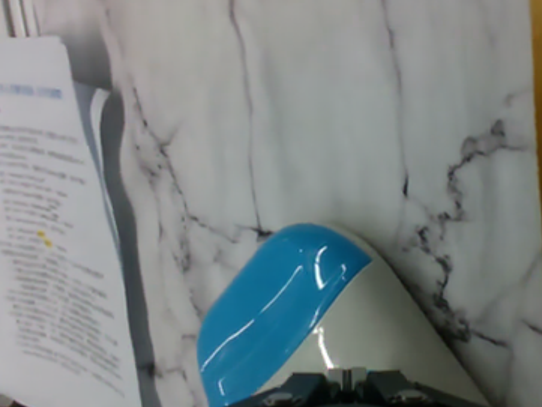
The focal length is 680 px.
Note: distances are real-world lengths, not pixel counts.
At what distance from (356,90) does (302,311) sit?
0.312 ft

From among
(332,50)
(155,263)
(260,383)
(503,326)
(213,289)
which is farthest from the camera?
(155,263)

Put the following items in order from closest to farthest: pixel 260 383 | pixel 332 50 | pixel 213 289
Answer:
pixel 332 50 < pixel 260 383 < pixel 213 289

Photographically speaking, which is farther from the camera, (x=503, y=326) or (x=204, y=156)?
(x=204, y=156)

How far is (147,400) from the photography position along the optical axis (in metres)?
0.464

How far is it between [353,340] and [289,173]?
85mm

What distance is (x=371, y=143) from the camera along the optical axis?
0.901ft

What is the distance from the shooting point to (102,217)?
1.431 ft

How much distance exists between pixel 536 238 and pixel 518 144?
0.034 metres

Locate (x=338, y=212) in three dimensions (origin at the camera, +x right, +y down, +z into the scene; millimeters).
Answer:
(30, 4, 298)

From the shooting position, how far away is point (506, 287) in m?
0.246

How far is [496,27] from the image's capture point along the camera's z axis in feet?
0.729

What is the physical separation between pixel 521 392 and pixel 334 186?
11.4cm

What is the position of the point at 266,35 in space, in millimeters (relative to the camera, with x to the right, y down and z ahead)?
(-2, -74, 302)

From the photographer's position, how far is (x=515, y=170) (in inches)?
9.08

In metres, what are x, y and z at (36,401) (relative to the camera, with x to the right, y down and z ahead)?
(-0.190, 0.163, 0.592)

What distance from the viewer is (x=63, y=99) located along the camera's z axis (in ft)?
1.409

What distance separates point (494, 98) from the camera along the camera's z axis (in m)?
0.229

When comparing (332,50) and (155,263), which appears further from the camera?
(155,263)

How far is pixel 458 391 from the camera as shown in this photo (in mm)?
257

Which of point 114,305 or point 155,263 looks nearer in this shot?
point 155,263

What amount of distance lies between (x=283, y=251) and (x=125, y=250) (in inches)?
6.69

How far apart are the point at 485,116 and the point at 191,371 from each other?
0.261 m
